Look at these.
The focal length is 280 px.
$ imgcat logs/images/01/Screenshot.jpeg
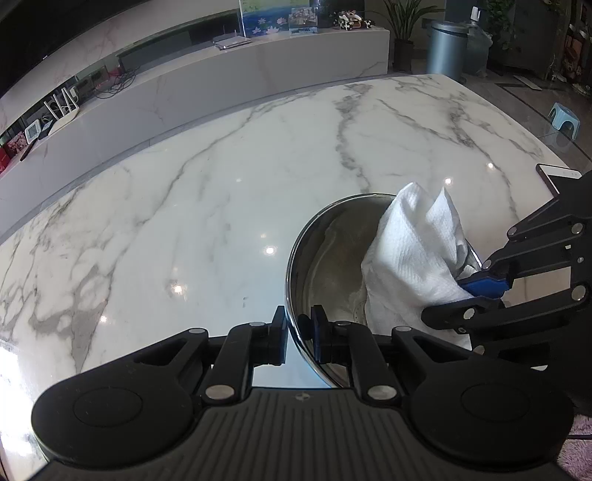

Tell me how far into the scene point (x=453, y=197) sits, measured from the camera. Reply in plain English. Point (x=453, y=197) appears at a camera distance of 28 centimeters.
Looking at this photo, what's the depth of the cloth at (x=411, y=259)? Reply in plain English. The distance between the lens and the cloth at (x=411, y=259) is 15 centimeters.
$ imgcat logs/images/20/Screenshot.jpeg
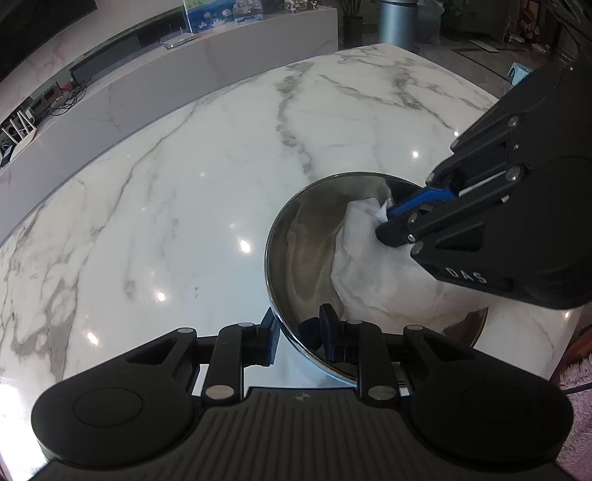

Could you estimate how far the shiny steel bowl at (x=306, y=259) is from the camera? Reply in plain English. The camera is separated from the shiny steel bowl at (x=306, y=259) by 17 centimeters.
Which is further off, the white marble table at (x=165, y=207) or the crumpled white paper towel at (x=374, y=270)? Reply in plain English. Between the white marble table at (x=165, y=207) and the crumpled white paper towel at (x=374, y=270), the object deeper in the scene is the white marble table.
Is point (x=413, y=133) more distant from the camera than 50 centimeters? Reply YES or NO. NO
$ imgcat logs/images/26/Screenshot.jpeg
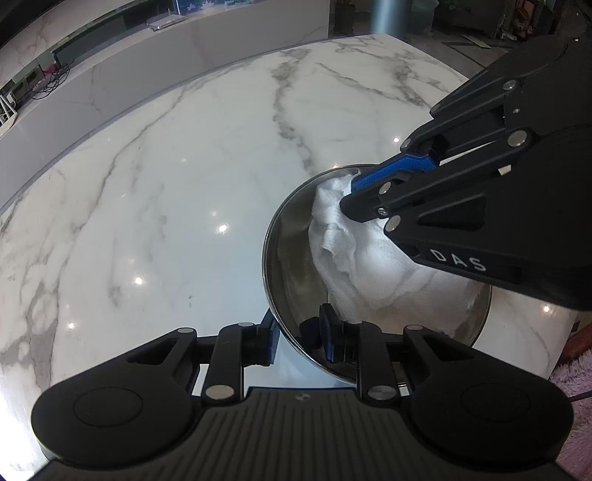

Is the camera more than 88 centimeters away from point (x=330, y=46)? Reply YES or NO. NO
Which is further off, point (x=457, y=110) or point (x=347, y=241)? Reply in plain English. Measured from the camera, the farther of point (x=457, y=110) and point (x=347, y=241) is point (x=347, y=241).
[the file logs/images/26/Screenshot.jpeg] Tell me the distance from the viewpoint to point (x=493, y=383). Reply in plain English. Relative to the camera, point (x=493, y=383) sits at a depth of 5 centimeters.
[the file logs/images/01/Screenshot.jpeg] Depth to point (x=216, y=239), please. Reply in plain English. The range from the camera to point (x=216, y=239) is 27 centimeters.
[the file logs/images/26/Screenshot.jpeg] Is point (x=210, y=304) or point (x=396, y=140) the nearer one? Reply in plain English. Of point (x=210, y=304) and point (x=396, y=140), the shallower in depth is point (x=210, y=304).
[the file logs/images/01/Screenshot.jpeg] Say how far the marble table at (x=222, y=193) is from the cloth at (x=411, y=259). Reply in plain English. In the real scene, the marble table at (x=222, y=193) and the cloth at (x=411, y=259) are separated by 23 centimeters, point to point.
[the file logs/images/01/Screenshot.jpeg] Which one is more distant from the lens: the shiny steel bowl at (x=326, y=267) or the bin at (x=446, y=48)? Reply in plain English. Given the shiny steel bowl at (x=326, y=267) and the bin at (x=446, y=48), the farther one from the lens is the bin.
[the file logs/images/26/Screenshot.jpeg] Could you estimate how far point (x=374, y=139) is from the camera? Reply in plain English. From where the picture was taken, point (x=374, y=139) is about 28 centimeters away.
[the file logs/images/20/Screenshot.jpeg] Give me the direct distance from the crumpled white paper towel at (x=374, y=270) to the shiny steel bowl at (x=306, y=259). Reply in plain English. In the real scene, the crumpled white paper towel at (x=374, y=270) and the shiny steel bowl at (x=306, y=259) are separated by 4 centimeters, point to point.
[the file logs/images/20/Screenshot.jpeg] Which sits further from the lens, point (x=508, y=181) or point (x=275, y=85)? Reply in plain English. Between point (x=275, y=85) and point (x=508, y=181), the object deeper in the scene is point (x=275, y=85).
